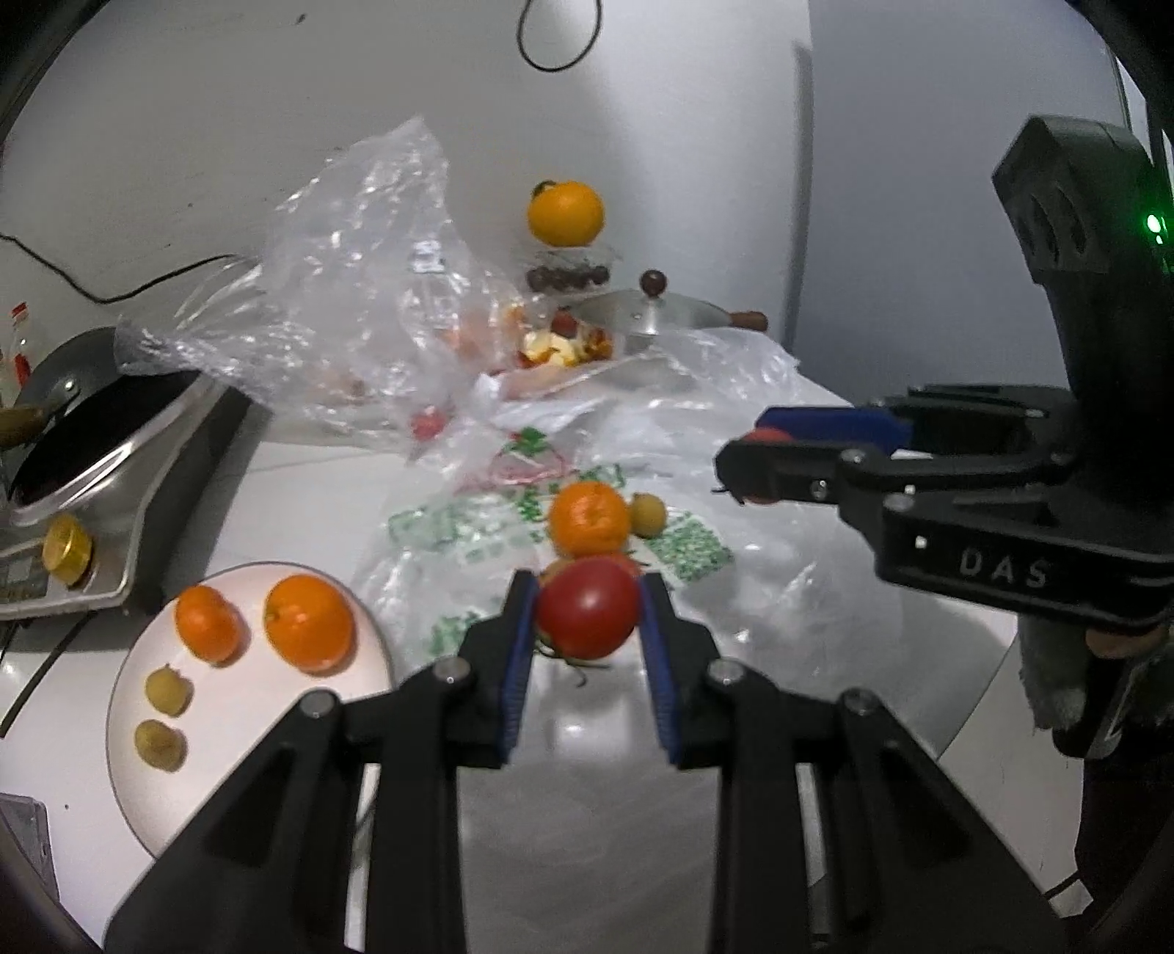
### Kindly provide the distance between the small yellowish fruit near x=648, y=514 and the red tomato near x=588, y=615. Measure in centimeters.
That's roughly 15.8cm.

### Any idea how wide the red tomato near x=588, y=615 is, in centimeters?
Close to 2.8cm.

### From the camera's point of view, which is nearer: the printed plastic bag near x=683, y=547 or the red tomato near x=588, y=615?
The red tomato is closer to the camera.

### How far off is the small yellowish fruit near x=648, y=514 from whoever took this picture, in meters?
Its depth is about 0.256m.

